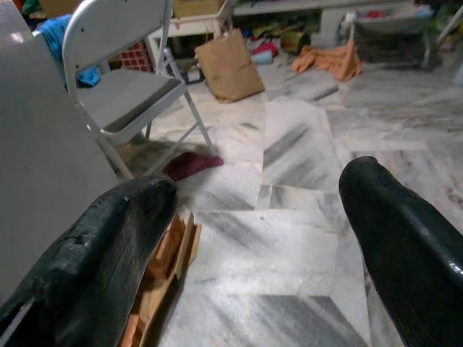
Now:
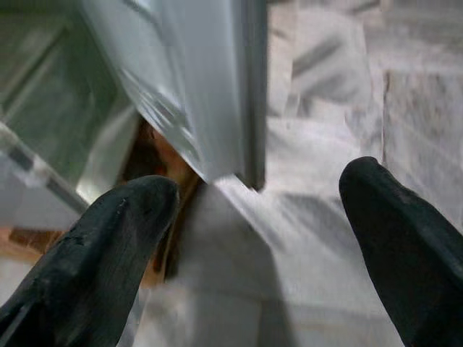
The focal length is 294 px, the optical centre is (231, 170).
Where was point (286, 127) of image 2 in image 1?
[260, 219]
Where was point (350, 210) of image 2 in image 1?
on the gripper
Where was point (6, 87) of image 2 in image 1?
out of view
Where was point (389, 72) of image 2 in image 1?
[355, 152]
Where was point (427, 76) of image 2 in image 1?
[391, 152]
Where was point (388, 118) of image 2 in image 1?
hidden
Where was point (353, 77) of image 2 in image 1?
[321, 161]
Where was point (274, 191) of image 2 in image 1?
[251, 294]
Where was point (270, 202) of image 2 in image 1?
[247, 307]
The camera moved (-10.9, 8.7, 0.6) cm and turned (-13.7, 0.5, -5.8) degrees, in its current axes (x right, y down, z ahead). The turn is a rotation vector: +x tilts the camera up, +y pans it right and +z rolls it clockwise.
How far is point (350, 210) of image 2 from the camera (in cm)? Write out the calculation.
Match in image 1: it moves with the camera, so can't triangulate
Depth by eye ≈ 10.0 cm
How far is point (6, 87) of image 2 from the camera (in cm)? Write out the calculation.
Match in image 1: out of view, so can't triangulate
Depth by eye ≈ 49.6 cm
